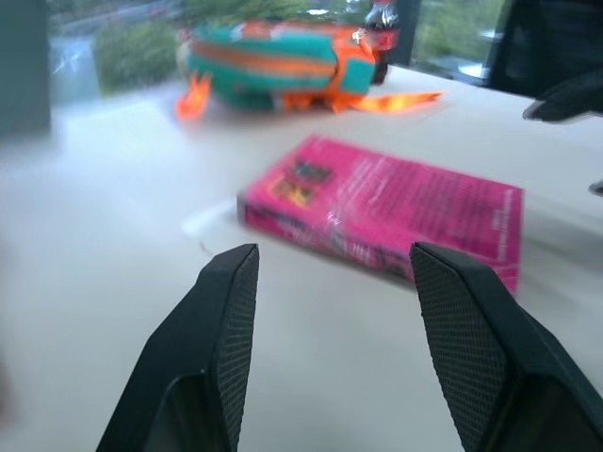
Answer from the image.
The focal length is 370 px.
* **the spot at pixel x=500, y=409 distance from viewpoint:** 61mm
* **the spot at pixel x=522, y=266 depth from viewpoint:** 260mm
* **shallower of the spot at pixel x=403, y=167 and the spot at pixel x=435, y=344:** the spot at pixel x=435, y=344
